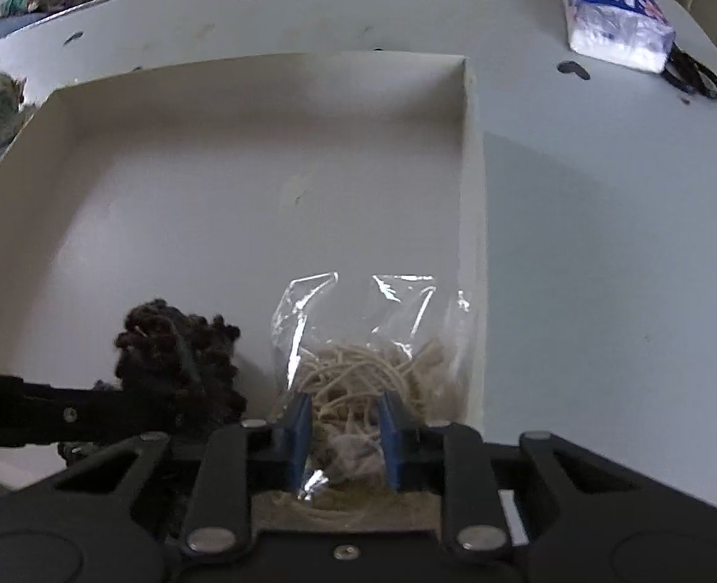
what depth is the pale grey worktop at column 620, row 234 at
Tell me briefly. About 22.8 centimetres from the camera.
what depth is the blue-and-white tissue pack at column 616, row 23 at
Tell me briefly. About 28.1 centimetres from the camera.
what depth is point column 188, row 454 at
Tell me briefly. About 8.4 centimetres from the camera.
